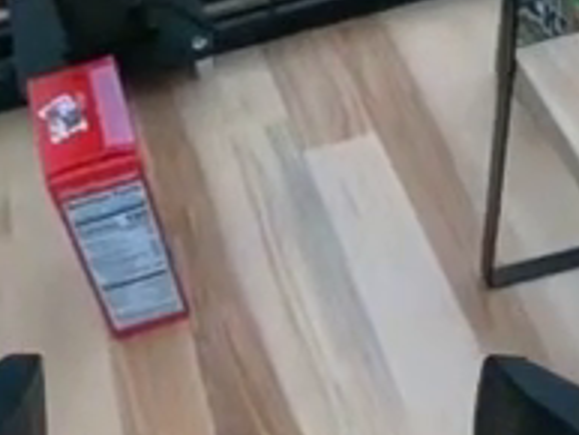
Operator: Could you check if the upright red box at (100, 199) is closer to the camera than 20 centimetres?
Robot: no
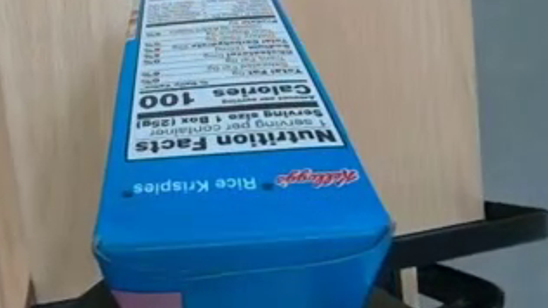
Operator: Could you check if the blue cereal box at (240, 250) is closer to the camera than 13 centimetres?
Robot: yes
